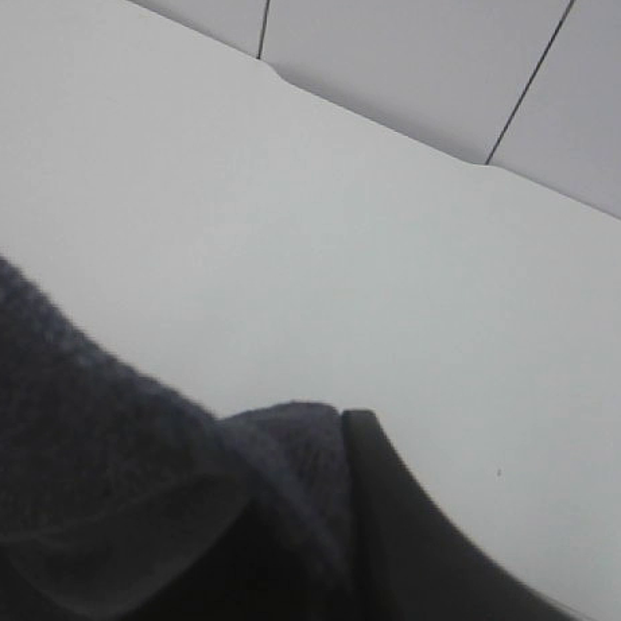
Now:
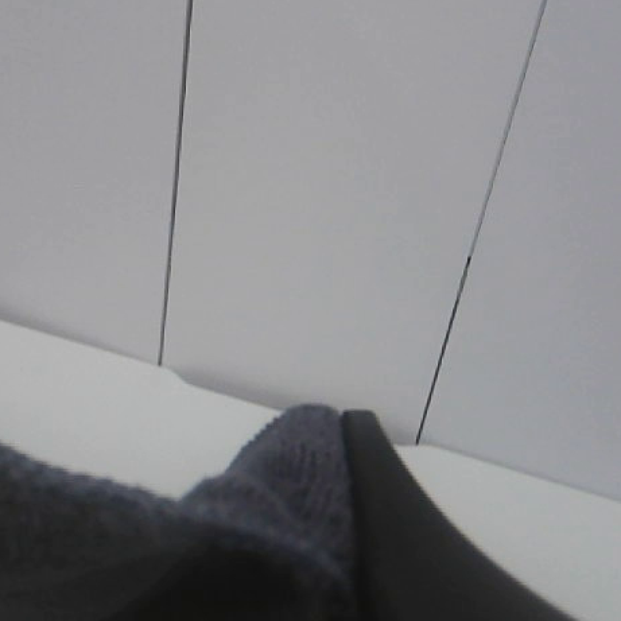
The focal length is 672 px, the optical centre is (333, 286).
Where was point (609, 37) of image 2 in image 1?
out of view
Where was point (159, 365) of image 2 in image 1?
[257, 58]
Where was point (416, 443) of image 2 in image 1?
[487, 163]
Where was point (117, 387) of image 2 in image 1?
[219, 73]
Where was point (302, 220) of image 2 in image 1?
out of view
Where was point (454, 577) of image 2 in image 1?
on the gripper
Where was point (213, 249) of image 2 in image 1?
out of view
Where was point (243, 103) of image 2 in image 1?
out of view
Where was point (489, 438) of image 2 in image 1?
[555, 167]
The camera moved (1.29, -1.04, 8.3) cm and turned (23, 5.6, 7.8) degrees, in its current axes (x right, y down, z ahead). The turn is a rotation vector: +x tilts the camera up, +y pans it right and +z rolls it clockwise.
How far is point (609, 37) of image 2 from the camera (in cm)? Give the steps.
Match in image 1: out of view, so can't triangulate
Estimated depth ~ 60.6 cm
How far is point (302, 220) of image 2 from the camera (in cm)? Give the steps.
Match in image 1: out of view, so can't triangulate
Estimated depth ~ 75.2 cm
